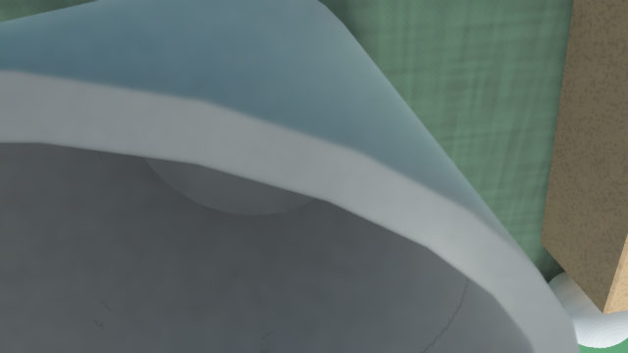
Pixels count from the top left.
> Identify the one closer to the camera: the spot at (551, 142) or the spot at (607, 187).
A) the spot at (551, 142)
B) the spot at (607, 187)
B) the spot at (607, 187)
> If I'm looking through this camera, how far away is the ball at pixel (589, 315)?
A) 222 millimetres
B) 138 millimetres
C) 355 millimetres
B) 138 millimetres
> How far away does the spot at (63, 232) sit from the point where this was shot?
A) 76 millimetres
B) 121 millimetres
A) 76 millimetres
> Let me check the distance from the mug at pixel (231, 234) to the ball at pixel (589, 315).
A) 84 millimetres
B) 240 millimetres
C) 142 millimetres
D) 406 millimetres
C) 142 millimetres
